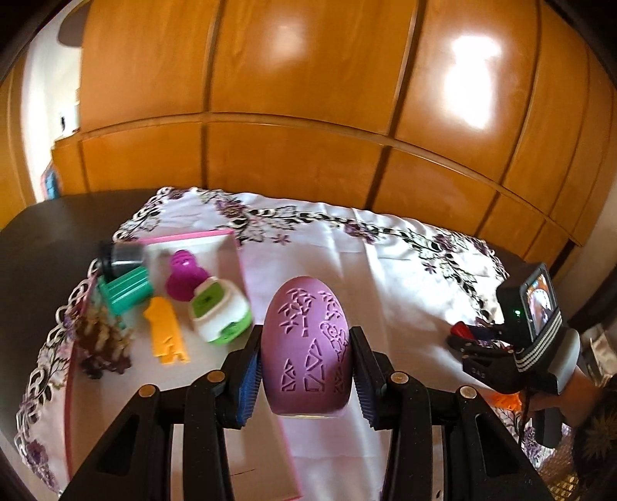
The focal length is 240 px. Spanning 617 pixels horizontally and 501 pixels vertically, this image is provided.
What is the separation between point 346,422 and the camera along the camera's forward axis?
0.566ft

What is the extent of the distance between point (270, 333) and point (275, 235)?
27.1 centimetres

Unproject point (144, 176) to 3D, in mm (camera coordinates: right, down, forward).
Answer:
(-387, -221, 434)

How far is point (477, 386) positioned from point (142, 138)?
2.445 feet

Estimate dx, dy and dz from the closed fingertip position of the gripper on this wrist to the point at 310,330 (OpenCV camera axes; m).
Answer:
(0.002, -0.010, -0.035)

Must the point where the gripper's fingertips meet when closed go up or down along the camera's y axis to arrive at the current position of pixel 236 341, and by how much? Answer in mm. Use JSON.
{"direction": "down", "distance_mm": 34}

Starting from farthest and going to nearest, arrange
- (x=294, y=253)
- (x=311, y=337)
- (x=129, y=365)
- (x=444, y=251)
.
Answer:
(x=444, y=251)
(x=294, y=253)
(x=129, y=365)
(x=311, y=337)

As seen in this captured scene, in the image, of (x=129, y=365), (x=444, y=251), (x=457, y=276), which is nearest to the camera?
(x=129, y=365)

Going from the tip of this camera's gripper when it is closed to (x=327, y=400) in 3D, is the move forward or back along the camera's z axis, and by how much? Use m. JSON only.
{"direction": "back", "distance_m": 0.046}

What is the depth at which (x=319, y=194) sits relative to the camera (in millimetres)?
513

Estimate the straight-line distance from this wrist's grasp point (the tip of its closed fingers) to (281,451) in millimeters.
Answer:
111

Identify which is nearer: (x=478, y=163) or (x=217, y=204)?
(x=217, y=204)

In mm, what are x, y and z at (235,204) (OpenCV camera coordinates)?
(-131, -120, 413)

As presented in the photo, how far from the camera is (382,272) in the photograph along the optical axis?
1.124 ft

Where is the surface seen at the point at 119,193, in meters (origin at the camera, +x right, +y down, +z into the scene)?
(-0.442, -0.178, 0.409)

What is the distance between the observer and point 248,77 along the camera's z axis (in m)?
0.328

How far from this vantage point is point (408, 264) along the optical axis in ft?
1.223

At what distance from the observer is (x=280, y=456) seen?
0.141m

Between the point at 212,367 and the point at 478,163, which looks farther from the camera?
the point at 478,163

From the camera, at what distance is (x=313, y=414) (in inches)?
3.34

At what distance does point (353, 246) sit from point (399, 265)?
8.3 cm

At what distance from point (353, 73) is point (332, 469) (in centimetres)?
57.1

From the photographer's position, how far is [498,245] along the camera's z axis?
625mm

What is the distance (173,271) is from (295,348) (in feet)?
0.641

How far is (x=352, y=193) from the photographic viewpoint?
1.689 feet

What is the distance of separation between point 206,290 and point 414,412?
0.632 ft

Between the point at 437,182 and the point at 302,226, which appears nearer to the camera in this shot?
the point at 302,226
